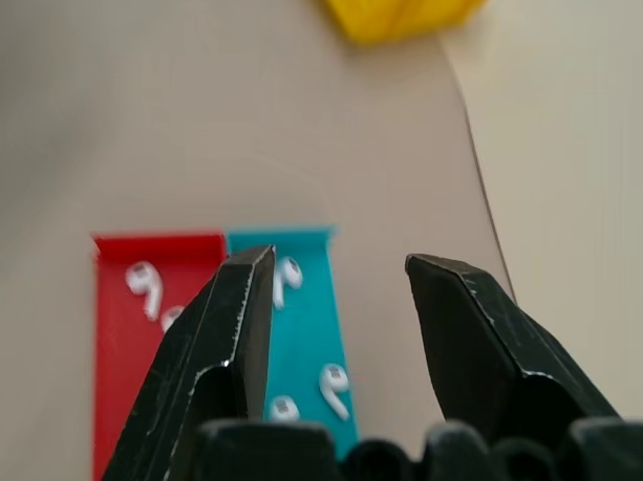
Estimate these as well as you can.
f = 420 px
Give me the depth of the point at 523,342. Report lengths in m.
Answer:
That's 0.064 m.
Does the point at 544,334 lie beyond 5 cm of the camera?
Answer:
yes
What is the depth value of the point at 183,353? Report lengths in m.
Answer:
Maybe 0.061 m.
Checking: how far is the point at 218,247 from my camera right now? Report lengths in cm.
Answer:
It's about 25.1 cm away.
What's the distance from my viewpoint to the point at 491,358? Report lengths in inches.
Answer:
That's 2.6 in.
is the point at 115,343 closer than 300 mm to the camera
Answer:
yes
